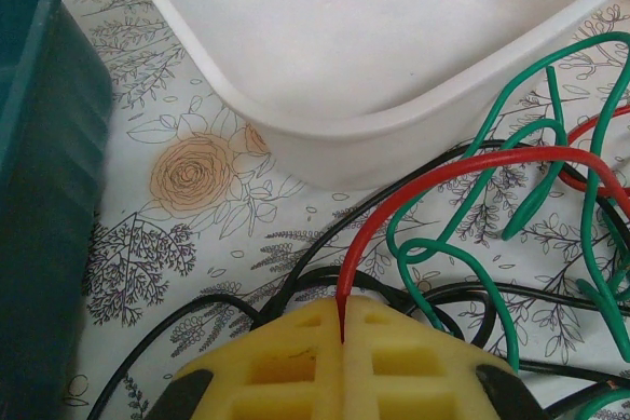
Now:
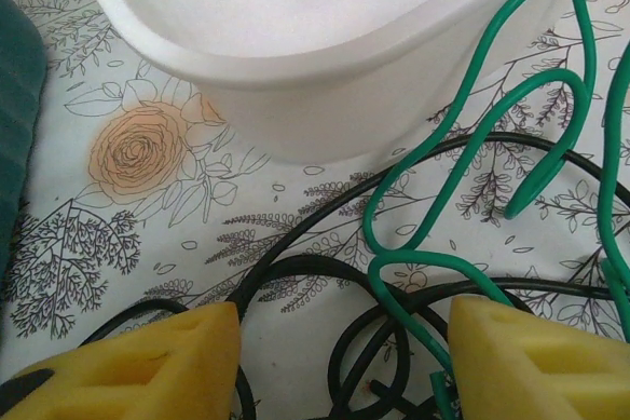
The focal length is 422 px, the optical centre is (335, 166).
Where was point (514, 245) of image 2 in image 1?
[499, 262]
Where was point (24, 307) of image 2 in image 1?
[98, 300]
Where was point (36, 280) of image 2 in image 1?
[107, 278]
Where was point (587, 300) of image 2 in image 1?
[555, 306]
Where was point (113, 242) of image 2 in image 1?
[173, 249]
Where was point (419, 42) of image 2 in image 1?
[435, 111]
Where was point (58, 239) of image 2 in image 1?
[125, 245]
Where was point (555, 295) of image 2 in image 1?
[531, 301]
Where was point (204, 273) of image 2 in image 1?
[250, 277]
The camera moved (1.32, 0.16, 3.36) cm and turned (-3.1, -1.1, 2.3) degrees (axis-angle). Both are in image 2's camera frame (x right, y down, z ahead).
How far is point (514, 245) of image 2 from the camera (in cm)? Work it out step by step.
In image 1: (499, 262)
Lens distortion: small
Corrected for the turn = (499, 262) rotated by (3.1, 1.1, -2.3) degrees = (510, 232)
Parallax in y = 232 − 245 = -13 px
Pixels from centre = 232 − 166 = 66 px
Depth = (focal length × move down − pixels from centre × move ahead) / parallax = (422 × 0.16 − 66 × 3.36) / (-13) = (67.52 − 221.76) / (-13) = -154.24 / (-13) = 11.9 cm
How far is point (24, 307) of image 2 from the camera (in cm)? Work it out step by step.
In image 1: (98, 300)
Lens distortion: small
Corrected for the turn = (98, 300) rotated by (3.1, 1.1, -2.3) degrees = (117, 283)
Parallax in x = 117 − 24 = 93 px
Pixels from centre = 117 − 335 = -218 px
Depth = (focal length × move right − pixels from centre × move ahead) / parallax = (422 × 1.32 − (-218) × 3.36) / 93 = (557.04 − (-732.48)) / 93 = 1289.52 / 93 = 13.9 cm
